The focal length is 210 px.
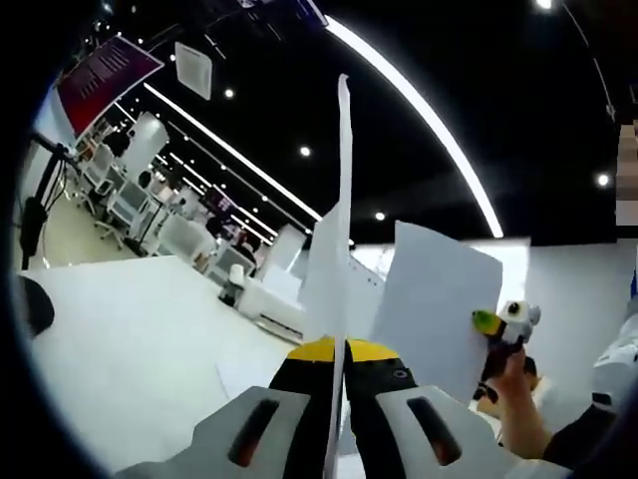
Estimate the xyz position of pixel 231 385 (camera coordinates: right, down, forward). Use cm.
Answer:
(-17.8, 24.3, 25.6)

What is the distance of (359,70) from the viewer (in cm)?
158.6

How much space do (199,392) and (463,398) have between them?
14.63 inches

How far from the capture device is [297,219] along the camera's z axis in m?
5.371

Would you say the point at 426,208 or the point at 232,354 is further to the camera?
the point at 426,208

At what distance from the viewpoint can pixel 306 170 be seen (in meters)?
3.573

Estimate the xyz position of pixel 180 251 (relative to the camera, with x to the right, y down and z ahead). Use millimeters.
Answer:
(-1667, 121, 1767)

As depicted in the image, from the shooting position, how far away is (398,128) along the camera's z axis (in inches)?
80.99

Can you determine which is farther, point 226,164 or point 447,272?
point 226,164

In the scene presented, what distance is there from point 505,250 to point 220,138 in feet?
16.936

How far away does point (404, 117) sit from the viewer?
188.8cm

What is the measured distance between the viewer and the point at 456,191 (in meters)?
2.392

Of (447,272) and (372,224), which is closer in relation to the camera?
(447,272)

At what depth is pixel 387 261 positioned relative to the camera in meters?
4.052

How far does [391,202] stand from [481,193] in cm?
175.4

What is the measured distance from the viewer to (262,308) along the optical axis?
80.6cm

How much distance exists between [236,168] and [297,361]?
214.67 inches

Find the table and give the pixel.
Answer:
[130, 349]
